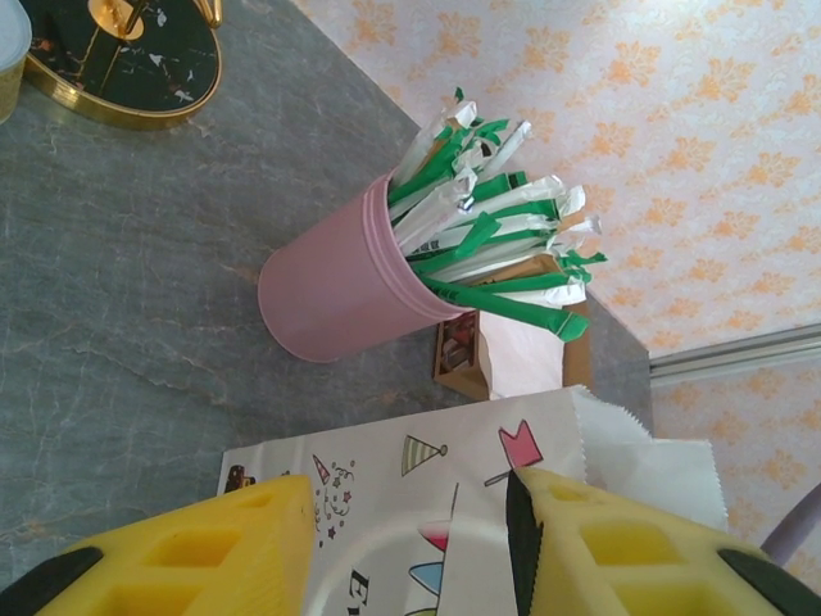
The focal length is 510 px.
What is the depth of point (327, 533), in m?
0.23
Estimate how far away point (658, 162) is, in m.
0.62
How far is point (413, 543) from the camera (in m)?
0.19
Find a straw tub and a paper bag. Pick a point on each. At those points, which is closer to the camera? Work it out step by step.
Straw tub: pixel (340, 289), depth ≈ 33.4 cm
Paper bag: pixel (372, 456), depth ≈ 22.7 cm
Compare the depths: 22.7 < 33.4
Closer: paper bag
